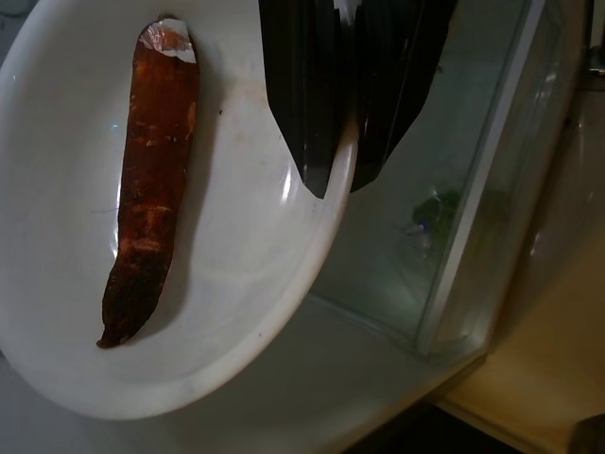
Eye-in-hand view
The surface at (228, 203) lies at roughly 13.7 centimeters from the camera.
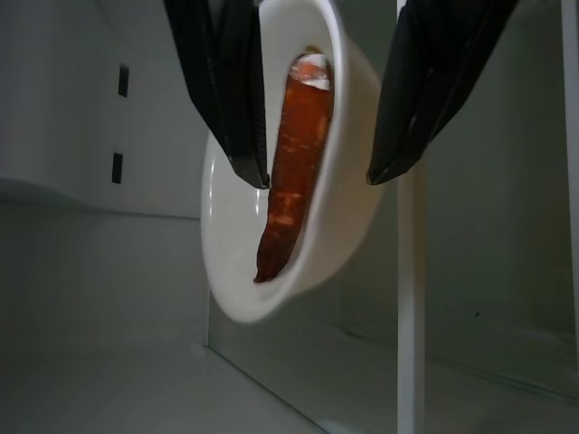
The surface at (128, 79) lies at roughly 37.7 centimeters from the camera.
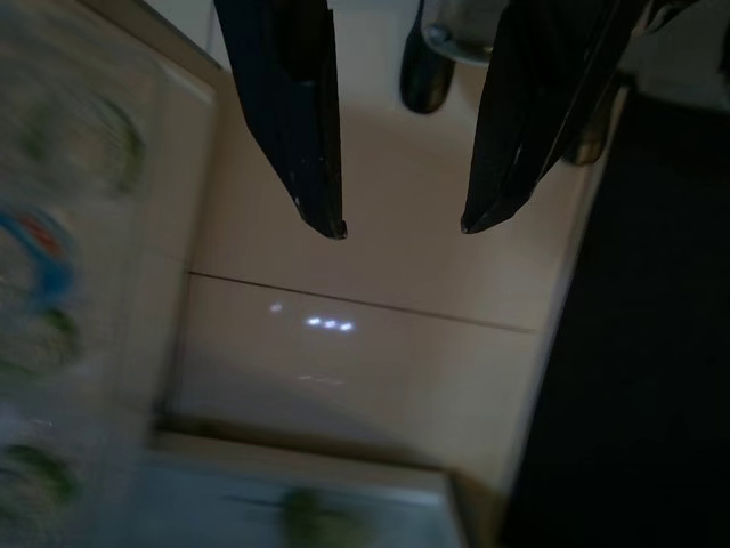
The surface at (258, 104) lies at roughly 7.3 centimeters from the camera.
